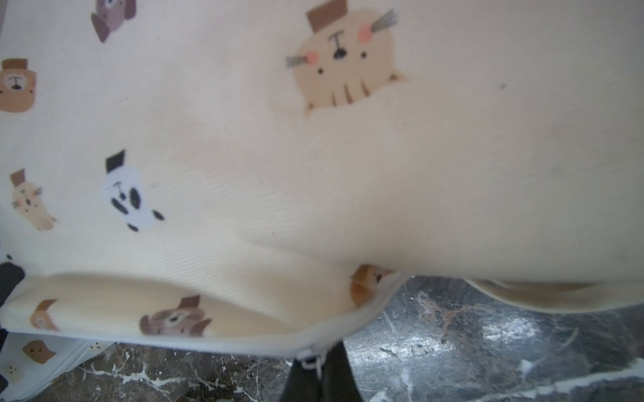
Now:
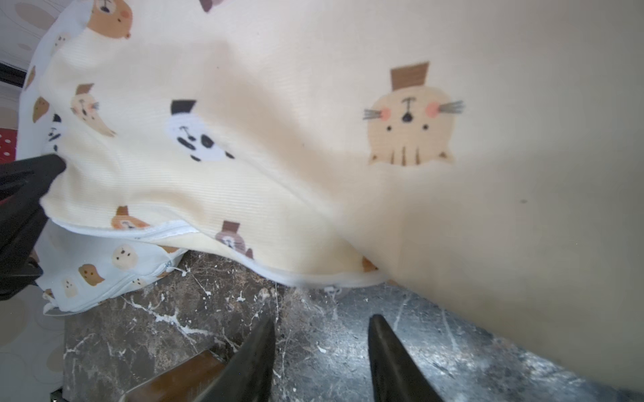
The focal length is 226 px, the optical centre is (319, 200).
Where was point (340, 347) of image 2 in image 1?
hidden
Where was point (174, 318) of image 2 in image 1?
[143, 374]
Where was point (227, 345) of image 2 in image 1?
[201, 386]
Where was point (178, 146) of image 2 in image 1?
[114, 211]
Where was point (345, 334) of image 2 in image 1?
hidden
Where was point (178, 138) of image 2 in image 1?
[112, 199]
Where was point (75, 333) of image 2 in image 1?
out of view
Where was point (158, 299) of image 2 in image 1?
[123, 359]
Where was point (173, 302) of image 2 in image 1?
[139, 357]
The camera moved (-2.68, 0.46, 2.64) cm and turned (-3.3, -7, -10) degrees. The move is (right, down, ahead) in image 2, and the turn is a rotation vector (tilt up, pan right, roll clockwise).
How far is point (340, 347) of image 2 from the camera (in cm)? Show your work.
In image 1: hidden, so can't triangulate
Depth by eye ≈ 18.9 cm
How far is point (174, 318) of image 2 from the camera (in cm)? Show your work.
In image 1: (143, 374)
Lens distortion: small, but non-square pixels can throw off triangulation
Depth by eye ≈ 31.2 cm
